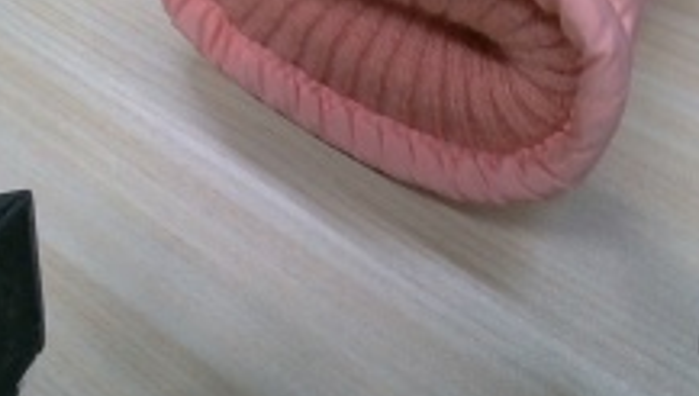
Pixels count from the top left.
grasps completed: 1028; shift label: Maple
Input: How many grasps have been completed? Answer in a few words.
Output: 1028 grasps
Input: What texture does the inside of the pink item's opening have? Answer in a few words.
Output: Ribbed, like knitted fabric
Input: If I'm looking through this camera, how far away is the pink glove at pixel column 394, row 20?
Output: 12.1cm
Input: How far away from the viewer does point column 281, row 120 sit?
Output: 14.4cm
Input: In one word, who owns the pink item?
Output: Unknown
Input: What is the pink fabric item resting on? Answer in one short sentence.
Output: It is resting on a pale surface with a wood-like grain.
